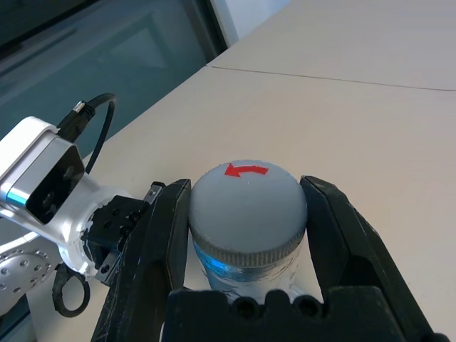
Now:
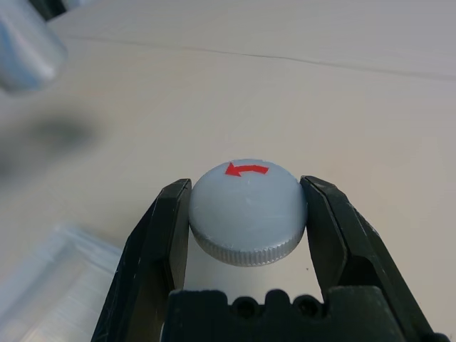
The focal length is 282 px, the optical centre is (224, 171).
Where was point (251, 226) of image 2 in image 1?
moved
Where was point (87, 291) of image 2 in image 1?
hidden
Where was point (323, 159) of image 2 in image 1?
out of view
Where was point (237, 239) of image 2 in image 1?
moved
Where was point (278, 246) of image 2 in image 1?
moved
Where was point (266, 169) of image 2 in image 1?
moved
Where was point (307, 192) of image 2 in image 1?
on the gripper
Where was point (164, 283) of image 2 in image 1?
on the gripper
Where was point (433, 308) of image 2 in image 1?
out of view
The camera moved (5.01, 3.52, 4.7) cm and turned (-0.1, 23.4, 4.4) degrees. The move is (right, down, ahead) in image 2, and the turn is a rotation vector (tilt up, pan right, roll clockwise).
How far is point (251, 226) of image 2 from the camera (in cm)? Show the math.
In image 1: it moved, so can't triangulate
Estimated depth ≈ 10.8 cm
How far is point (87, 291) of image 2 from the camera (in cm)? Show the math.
In image 1: hidden, so can't triangulate
Estimated depth ≈ 21.4 cm
